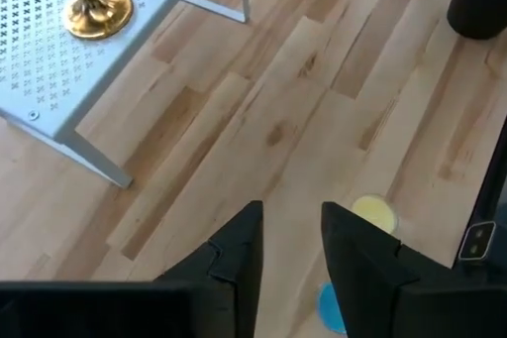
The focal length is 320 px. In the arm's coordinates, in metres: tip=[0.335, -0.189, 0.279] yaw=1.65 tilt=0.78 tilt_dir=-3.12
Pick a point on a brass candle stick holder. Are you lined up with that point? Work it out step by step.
Brass candle stick holder: pixel (99, 7)
Spot straight below the gripper: (259, 281)
Error right in the image ≈ -0.156 m
Error up in the image ≈ 0.227 m
Image right, in the arm's axes = (cos(yaw), sin(yaw)) = (cos(1.65), sin(1.65)) = (-0.079, 0.997)
Image up, in the arm's axes = (-sin(yaw), cos(yaw)) = (-0.997, -0.079)
Move = error right · image right + error up · image up = -0.156 · (-0.079, 0.997) + 0.227 · (-0.997, -0.079) = (-0.214, -0.173) m
New position = tip + move = (0.335, -0.189) + (-0.214, -0.173) = (0.121, -0.362) m
Distance to move = √((-0.214)² + (-0.173)²) = 0.275 m
Lined up (within 0.02 m)? 0.275 ≥ 0.02, so no
